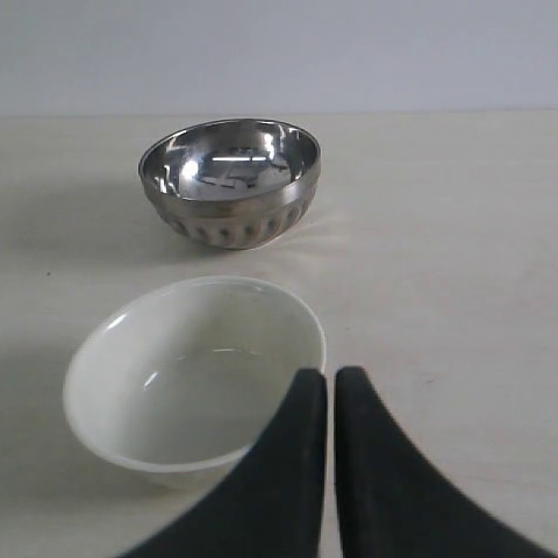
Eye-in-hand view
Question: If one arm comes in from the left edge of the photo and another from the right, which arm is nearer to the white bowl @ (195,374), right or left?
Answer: left

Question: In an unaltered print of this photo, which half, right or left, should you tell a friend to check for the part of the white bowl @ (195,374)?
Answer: left

